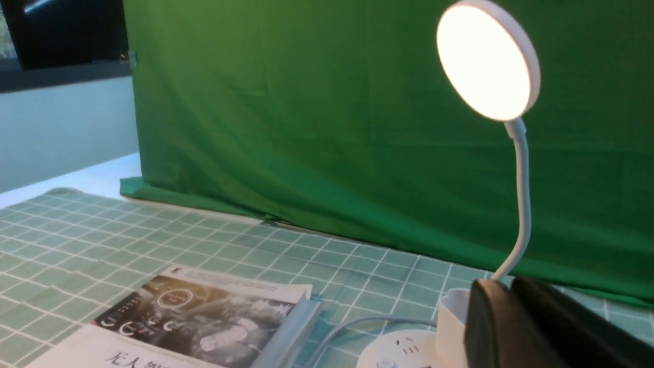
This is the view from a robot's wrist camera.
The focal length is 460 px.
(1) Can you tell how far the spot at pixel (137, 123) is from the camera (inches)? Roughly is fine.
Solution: 36 inches.
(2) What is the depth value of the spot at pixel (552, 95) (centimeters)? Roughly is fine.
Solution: 57 centimeters or so.
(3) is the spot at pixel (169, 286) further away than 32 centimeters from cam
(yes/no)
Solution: Yes
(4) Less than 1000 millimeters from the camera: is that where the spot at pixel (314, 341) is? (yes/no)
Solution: Yes
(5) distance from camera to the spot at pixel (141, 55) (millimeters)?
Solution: I'd say 855 millimeters.
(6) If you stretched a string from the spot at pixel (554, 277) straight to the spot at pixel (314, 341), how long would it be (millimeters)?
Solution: Roughly 338 millimeters.
